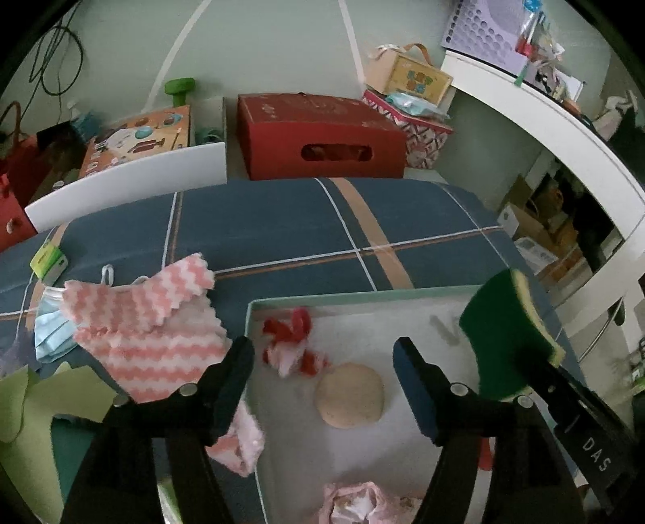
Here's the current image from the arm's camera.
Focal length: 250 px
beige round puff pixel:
column 350, row 399
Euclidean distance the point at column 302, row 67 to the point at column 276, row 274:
57.1 centimeters
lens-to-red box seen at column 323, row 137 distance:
39.3 centimeters
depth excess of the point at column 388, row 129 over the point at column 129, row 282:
24.4 centimeters
